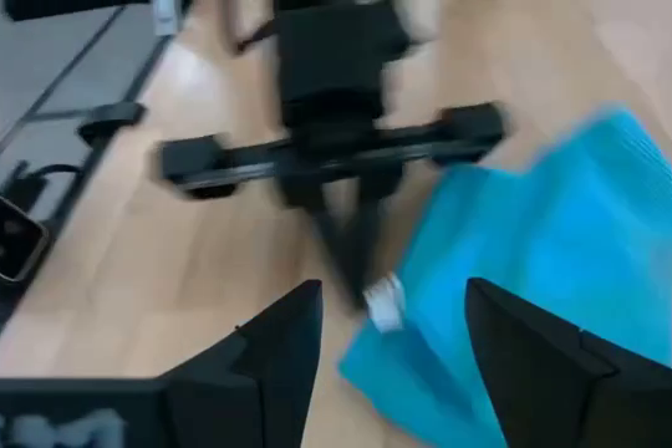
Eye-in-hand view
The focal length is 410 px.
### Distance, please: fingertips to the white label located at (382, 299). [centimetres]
The fingertips are 10.0 cm from the white label located at (382, 299).

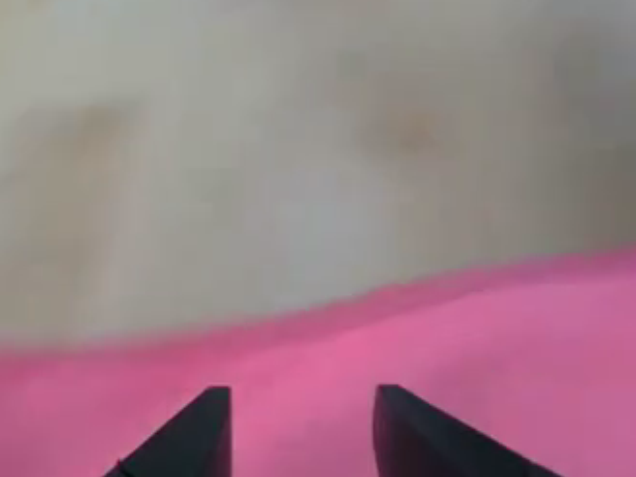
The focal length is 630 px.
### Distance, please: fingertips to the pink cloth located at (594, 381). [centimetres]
The fingertips are 7.9 cm from the pink cloth located at (594, 381).

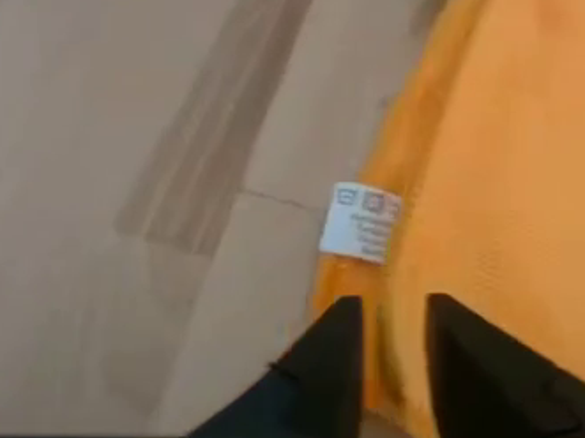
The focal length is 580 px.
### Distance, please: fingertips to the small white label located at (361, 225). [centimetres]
The fingertips are 4.3 cm from the small white label located at (361, 225).

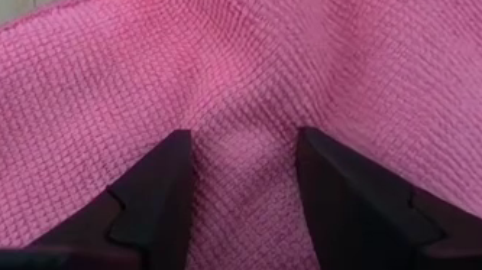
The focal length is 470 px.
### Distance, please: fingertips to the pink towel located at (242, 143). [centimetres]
The fingertips are 0.6 cm from the pink towel located at (242, 143).

